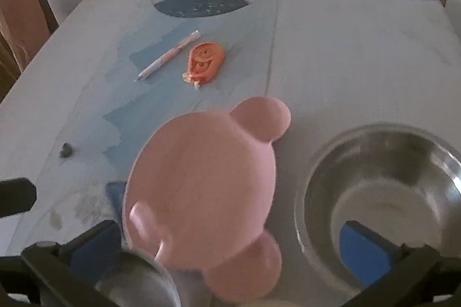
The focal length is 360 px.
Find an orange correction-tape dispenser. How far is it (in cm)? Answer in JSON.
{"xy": [204, 60], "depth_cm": 51.4}
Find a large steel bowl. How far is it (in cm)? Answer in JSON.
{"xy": [389, 193], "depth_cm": 35.3}
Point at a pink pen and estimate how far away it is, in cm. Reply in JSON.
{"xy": [169, 54], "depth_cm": 54.9}
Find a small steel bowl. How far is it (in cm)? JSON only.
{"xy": [138, 287], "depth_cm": 28.8}
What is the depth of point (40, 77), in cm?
58.5
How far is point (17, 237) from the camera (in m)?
0.38
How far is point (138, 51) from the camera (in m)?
0.58
